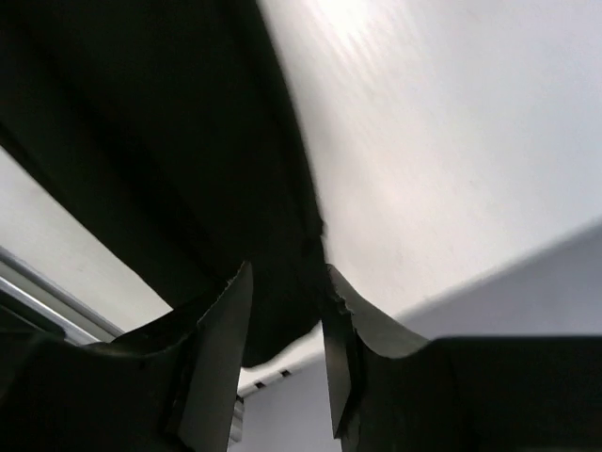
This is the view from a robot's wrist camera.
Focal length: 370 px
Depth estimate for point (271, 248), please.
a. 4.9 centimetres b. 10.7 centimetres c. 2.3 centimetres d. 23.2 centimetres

d.

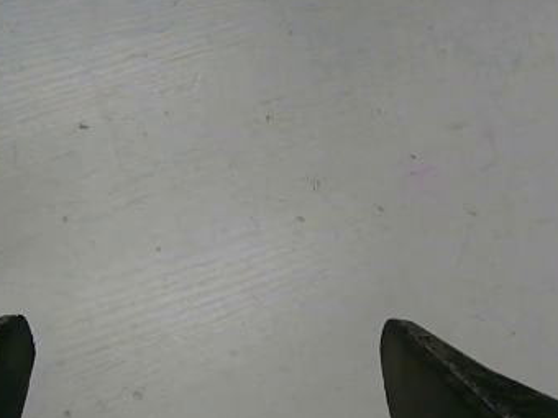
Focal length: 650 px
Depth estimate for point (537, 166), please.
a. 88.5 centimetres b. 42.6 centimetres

b.

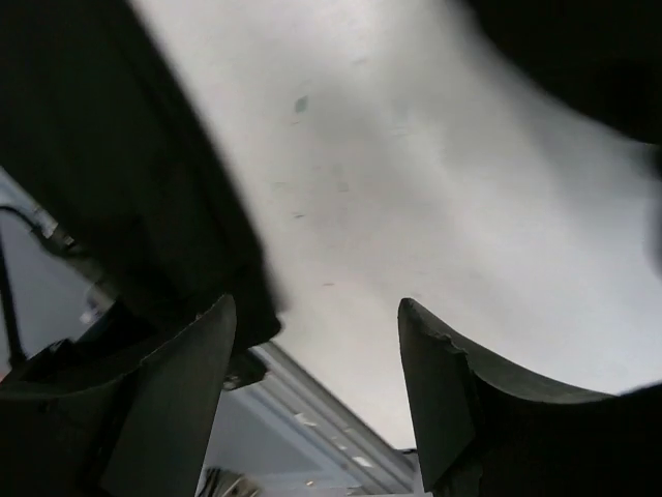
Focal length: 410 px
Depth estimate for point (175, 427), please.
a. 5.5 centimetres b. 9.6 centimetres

b.

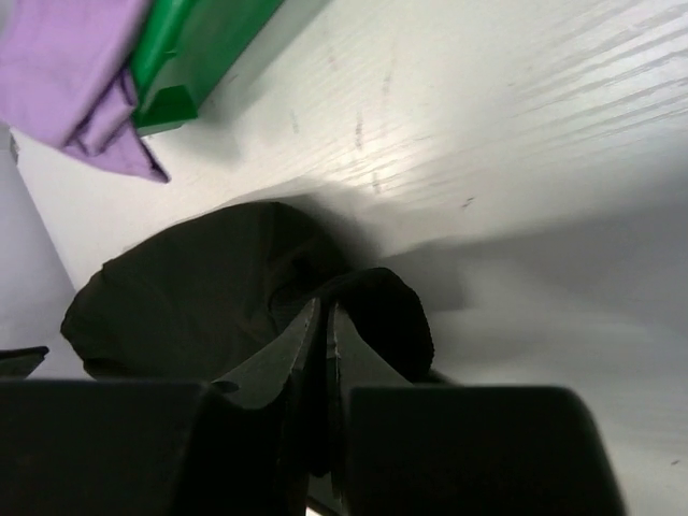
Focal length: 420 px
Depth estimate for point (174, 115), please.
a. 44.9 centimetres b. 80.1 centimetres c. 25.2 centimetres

c.

